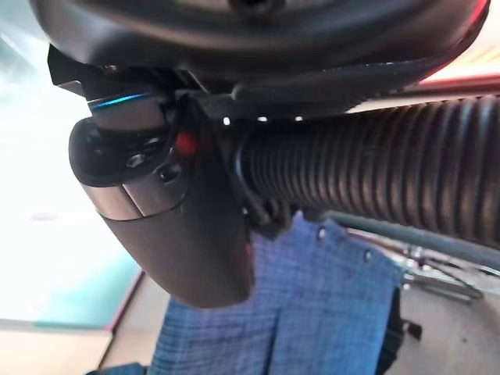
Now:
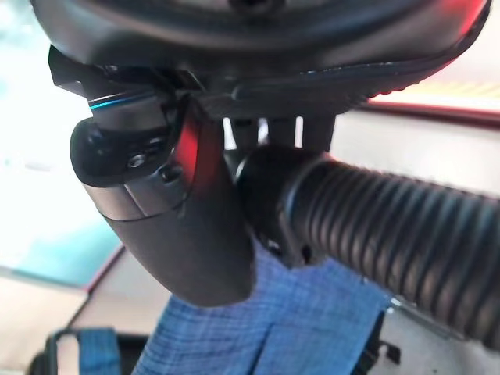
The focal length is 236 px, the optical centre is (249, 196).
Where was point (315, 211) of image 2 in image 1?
moved
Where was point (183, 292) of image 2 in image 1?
on the gripper
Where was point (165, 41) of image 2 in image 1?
on the gripper
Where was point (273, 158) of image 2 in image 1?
moved
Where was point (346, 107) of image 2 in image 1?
on the gripper
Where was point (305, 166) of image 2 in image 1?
moved
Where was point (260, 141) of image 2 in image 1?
hidden
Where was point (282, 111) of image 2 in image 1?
on the gripper
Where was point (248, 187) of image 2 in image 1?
moved
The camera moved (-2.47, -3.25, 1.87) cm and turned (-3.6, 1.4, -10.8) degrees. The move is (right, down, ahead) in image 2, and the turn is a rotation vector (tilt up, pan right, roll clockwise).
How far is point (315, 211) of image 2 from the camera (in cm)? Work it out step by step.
In image 1: it moved, so can't triangulate
Estimated depth ≈ 6.5 cm
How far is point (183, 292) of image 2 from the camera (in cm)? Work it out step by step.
In image 1: it moves with the camera, so can't triangulate
Estimated depth ≈ 7.8 cm
